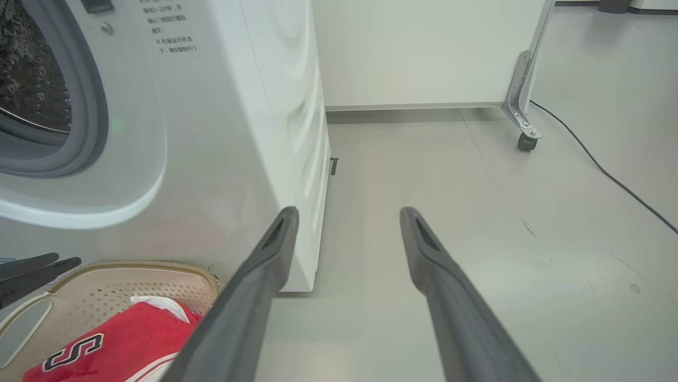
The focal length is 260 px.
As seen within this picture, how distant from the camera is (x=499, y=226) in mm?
577

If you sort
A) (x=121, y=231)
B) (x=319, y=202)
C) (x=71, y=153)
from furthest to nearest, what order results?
(x=319, y=202)
(x=121, y=231)
(x=71, y=153)

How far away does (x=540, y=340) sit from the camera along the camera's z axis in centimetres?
40.7

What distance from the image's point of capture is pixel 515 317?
43.9 centimetres

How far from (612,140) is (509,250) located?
2.033 feet

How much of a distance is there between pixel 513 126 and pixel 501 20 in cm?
33.8

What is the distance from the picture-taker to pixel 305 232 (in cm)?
44.2

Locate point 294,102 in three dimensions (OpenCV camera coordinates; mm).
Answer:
(-67, -166, 390)

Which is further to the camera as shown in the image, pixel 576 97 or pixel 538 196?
pixel 576 97

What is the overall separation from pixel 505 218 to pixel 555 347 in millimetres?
282

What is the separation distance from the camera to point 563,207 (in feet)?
1.95

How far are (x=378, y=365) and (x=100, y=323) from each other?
1.588ft

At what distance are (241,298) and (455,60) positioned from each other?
0.89 meters

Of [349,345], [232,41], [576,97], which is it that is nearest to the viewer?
[232,41]

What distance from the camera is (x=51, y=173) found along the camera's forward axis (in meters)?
0.30

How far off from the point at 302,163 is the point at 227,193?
0.16m

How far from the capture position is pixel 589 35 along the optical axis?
1.57 m

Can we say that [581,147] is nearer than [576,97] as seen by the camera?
Yes

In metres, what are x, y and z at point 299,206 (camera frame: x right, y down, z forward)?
(-0.060, -0.008, 0.399)

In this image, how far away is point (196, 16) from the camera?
0.582ft

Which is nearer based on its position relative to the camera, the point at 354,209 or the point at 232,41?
the point at 232,41

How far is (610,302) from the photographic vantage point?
43.4 cm

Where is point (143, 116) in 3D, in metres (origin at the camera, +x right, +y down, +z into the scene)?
(-0.192, -0.093, 0.249)
